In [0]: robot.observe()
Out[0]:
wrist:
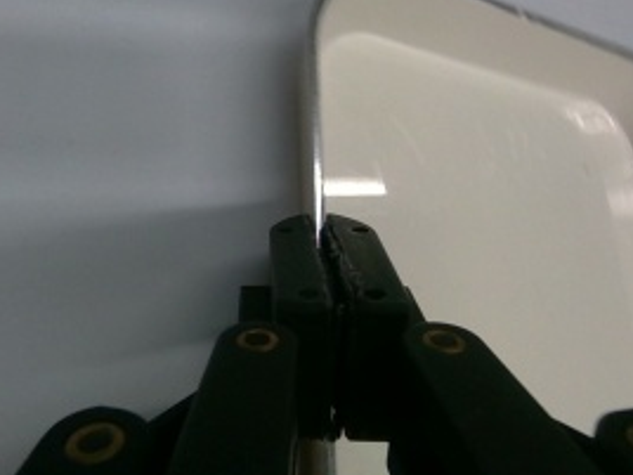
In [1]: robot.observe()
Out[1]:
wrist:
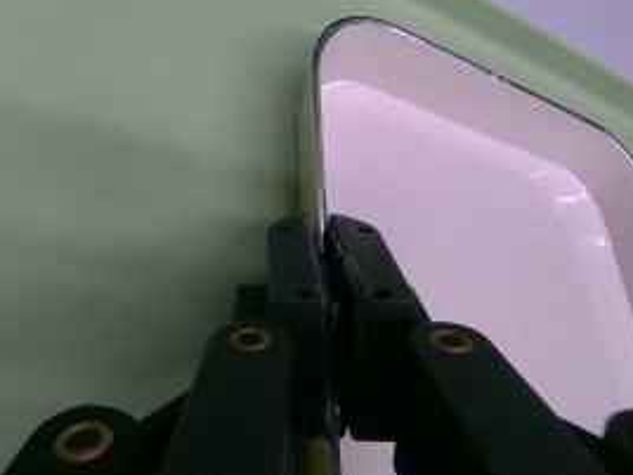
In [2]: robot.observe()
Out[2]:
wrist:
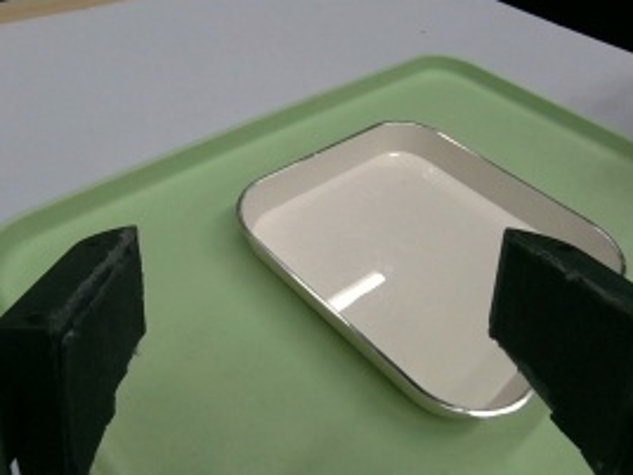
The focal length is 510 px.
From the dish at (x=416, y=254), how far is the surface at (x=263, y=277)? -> 0.082 m
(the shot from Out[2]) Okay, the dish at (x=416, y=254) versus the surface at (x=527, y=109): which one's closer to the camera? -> the dish at (x=416, y=254)
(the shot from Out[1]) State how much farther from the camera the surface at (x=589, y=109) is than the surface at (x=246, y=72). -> 0.111 m
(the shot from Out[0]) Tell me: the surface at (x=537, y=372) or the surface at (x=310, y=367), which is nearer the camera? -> the surface at (x=310, y=367)
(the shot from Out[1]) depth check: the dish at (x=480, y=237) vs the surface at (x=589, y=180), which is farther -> the surface at (x=589, y=180)
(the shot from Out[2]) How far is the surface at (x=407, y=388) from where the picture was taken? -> 0.201 m
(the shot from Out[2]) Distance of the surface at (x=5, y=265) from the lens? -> 0.218 m
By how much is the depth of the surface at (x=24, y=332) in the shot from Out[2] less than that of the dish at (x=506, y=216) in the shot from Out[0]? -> 0.093 m
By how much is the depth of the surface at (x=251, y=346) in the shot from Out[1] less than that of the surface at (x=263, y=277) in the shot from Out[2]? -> 0.173 m
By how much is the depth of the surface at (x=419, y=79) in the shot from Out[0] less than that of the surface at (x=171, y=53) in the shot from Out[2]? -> 0.241 m
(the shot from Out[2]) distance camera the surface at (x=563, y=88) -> 0.442 m
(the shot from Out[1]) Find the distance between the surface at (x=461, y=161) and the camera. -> 0.175 m
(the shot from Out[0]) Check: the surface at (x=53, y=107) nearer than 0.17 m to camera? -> yes
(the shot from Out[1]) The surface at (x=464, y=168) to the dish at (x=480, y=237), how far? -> 0.024 m
